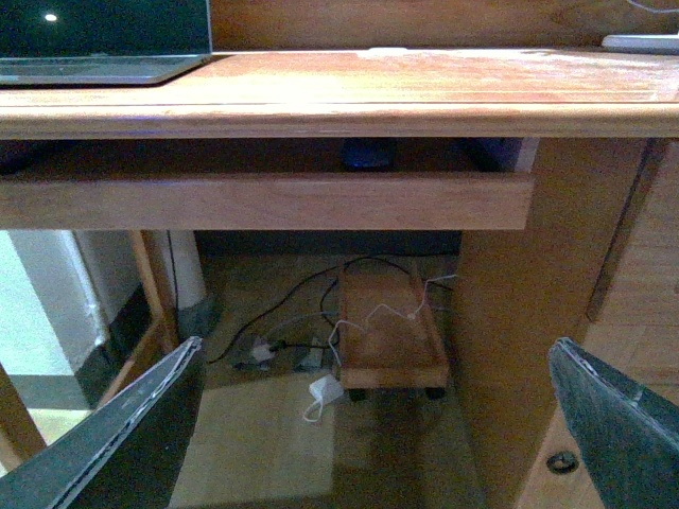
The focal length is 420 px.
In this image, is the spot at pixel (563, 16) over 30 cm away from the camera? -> yes
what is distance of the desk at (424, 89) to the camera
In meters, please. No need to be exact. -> approx. 0.38 m
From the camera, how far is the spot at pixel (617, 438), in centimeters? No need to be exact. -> approx. 8 cm
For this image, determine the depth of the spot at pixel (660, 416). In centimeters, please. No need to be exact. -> approx. 7 cm
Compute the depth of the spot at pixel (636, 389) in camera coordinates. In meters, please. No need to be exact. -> approx. 0.08 m
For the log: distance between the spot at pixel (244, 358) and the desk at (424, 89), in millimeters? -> approx. 920 mm
